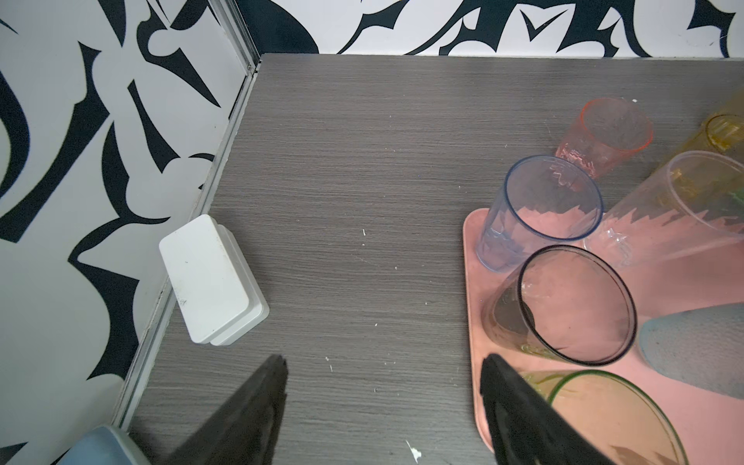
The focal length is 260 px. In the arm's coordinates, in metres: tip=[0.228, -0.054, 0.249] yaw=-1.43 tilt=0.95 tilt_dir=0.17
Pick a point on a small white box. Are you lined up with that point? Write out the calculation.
Small white box: pixel (223, 305)
Going straight down, the gripper lands at: (385, 370)
Offset right in the picture ≈ -0.179 m
Offset up in the picture ≈ 0.061 m
Picture right, in the arm's axes = (cos(yaw), sin(yaw)) = (cos(-1.43), sin(-1.43)) = (0.140, -0.990)
Picture up, in the arm's axes = (-sin(yaw), cos(yaw)) = (0.990, 0.140)
Move = offset right × picture right + offset up × picture up = -0.179 × (0.140, -0.990) + 0.061 × (0.990, 0.140) = (0.035, 0.186) m
Goal = tip + move = (0.228, -0.054) + (0.035, 0.186) = (0.263, 0.132) m
Length of the move = √(0.035² + 0.186²) = 0.189 m
Lined up (within 0.02 m)? 0.189 ≥ 0.02, so no
